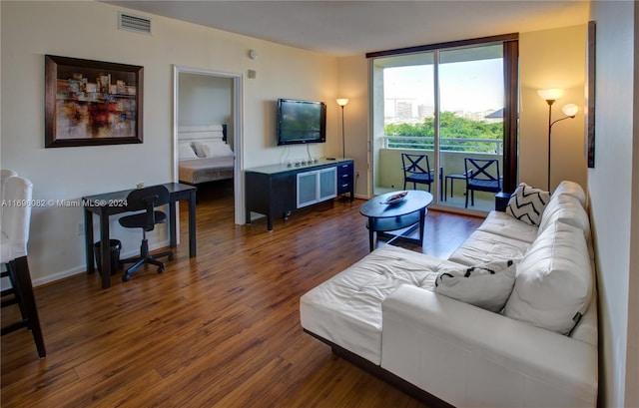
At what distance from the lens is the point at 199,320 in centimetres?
272

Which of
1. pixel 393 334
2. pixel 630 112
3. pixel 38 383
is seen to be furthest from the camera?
pixel 38 383

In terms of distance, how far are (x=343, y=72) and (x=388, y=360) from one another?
18.9 ft

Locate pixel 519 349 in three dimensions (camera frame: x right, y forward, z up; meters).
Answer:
(0.73, 1.39, -0.53)

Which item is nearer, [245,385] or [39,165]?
[245,385]

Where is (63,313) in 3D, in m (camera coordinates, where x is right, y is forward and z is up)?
(-1.90, 2.82, -0.81)

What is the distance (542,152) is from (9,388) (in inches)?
226

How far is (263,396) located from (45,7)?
3.46 m

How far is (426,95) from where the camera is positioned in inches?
233

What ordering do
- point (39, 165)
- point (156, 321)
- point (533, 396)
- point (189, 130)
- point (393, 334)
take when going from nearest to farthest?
point (533, 396) → point (393, 334) → point (156, 321) → point (39, 165) → point (189, 130)

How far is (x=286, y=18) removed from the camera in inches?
162

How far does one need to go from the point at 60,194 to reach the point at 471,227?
15.3ft

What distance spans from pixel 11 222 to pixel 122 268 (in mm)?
1603

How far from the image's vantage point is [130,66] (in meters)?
3.70

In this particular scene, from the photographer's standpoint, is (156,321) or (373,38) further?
(373,38)

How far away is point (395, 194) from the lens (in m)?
4.48

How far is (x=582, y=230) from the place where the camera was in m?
2.20

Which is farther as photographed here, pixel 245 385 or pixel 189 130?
pixel 189 130

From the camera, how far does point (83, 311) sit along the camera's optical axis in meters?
2.85

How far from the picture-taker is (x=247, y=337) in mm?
2508

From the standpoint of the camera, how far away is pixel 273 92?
215 inches

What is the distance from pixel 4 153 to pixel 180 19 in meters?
2.15

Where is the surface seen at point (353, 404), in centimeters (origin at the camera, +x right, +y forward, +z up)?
(17, 190, -100)
